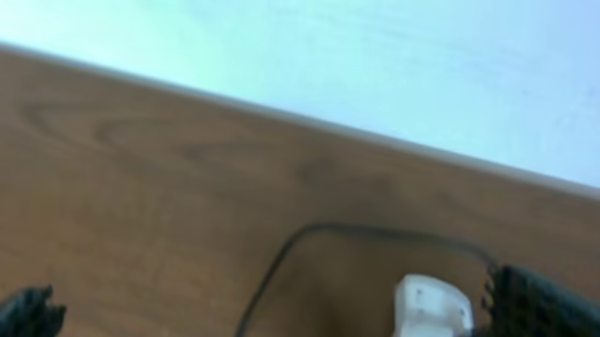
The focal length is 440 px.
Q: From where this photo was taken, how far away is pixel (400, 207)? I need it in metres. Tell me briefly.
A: The estimated depth of pixel (400, 207) from the camera is 0.514 m.
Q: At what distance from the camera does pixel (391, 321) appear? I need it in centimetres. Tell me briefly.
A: From the lens, pixel (391, 321) is about 42.1 cm away.
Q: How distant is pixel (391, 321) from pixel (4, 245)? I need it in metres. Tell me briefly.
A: Measured point to point, pixel (4, 245) and pixel (391, 321) are 0.364 m apart.
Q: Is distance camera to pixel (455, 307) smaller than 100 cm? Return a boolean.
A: true
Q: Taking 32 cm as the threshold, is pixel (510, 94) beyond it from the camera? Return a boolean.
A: true
